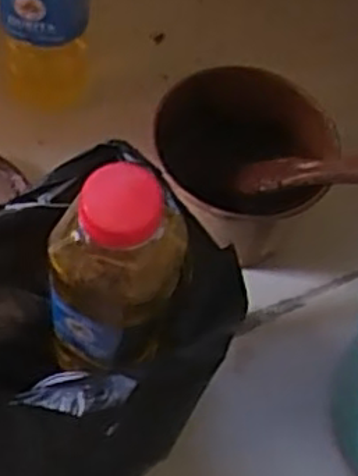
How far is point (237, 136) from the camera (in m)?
0.447
